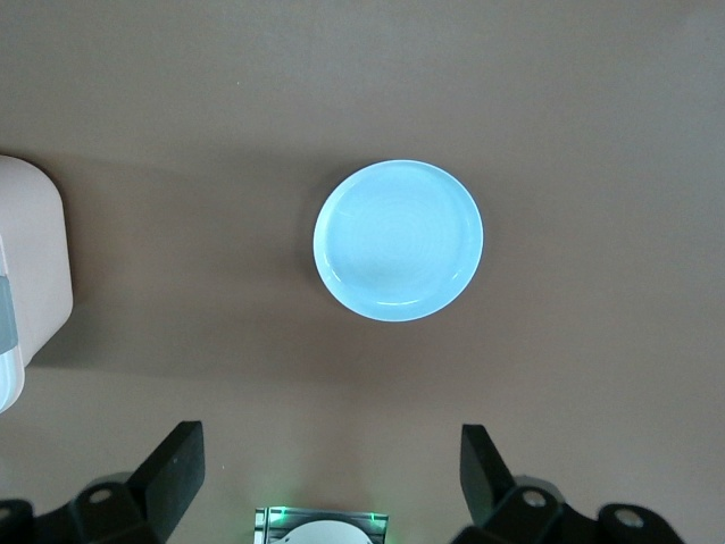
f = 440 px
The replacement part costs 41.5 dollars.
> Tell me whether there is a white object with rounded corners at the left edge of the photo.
Yes, there is
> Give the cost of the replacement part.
41.5 dollars
> How far away from the viewer does the surface at (228,400) sit? Give it in cm. No need to be exact. Answer in a sentence.
I'd estimate 57 centimetres.
> Is the light blue plate near (399,239) less than 100 centimetres from the camera?
yes
> quick q: the surface at (338,376) under 29 centimetres from the cam?
no
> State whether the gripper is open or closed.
Open
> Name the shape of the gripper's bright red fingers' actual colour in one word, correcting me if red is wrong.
Black
